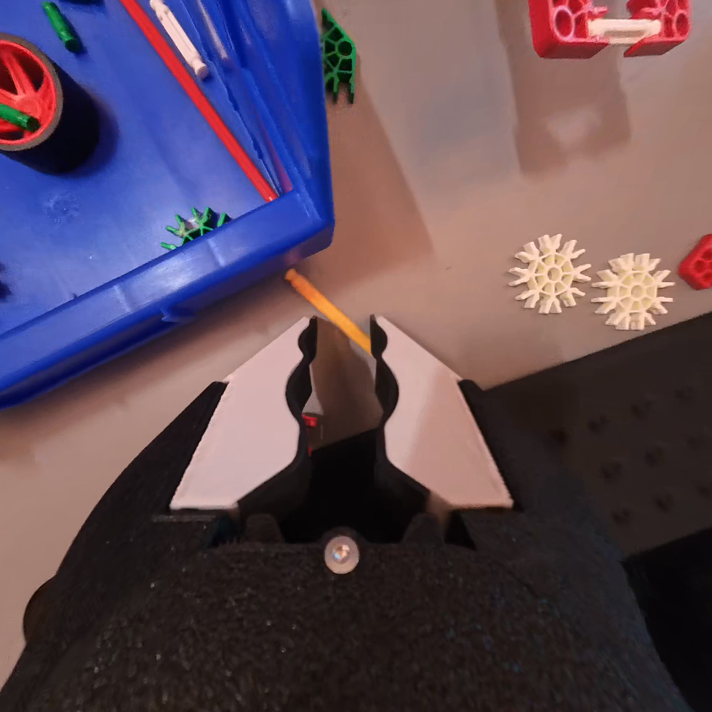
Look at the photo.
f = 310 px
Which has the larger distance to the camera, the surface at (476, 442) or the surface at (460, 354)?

surface at (460, 354)

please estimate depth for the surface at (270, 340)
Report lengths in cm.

15.4

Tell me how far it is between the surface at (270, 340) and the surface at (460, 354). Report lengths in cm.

9.5

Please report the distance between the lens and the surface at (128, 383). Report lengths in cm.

15.1

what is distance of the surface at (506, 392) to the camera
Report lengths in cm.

15.4

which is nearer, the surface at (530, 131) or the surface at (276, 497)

surface at (276, 497)

